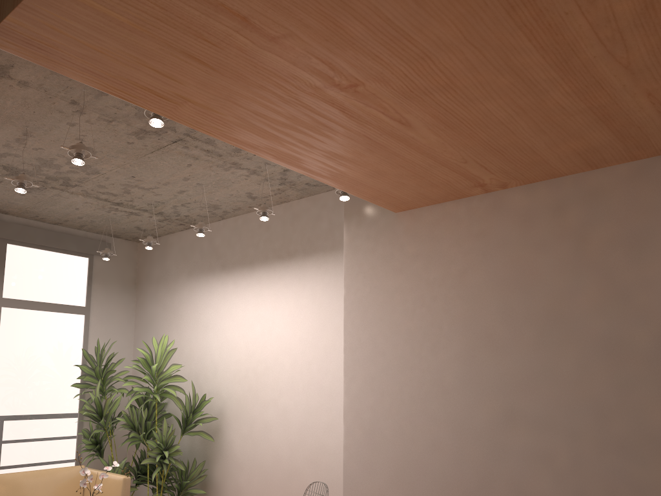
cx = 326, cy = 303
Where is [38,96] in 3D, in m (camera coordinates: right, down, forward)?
(-1.81, -1.30, 3.58)

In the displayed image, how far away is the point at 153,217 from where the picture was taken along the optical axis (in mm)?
6216

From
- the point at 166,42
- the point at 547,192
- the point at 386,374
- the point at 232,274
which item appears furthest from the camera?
the point at 232,274

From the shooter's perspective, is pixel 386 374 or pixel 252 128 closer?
pixel 252 128

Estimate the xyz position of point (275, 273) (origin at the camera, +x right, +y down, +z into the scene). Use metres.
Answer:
(-0.51, -0.30, 5.66)

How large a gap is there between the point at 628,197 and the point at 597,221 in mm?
184

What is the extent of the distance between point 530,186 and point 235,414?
3.74 metres

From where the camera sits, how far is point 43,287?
6398mm

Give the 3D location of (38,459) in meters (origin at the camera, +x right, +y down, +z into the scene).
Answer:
(-3.14, 1.70, 6.20)

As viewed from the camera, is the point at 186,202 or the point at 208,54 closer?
the point at 208,54

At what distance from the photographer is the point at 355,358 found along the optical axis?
4015mm

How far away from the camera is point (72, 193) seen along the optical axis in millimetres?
5444

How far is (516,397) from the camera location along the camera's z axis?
3.24 metres

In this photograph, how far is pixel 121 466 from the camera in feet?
19.7

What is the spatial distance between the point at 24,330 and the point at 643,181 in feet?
19.6

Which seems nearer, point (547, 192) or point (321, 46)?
point (321, 46)

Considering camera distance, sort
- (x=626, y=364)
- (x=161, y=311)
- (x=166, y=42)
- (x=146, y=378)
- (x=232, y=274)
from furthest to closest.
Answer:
(x=161, y=311)
(x=232, y=274)
(x=146, y=378)
(x=626, y=364)
(x=166, y=42)

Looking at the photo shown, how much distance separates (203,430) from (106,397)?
3.88ft

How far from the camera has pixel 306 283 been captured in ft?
17.6

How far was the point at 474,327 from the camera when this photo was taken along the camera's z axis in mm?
3454

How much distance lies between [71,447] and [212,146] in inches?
162

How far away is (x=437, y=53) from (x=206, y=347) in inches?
187

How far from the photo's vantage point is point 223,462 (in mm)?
5856
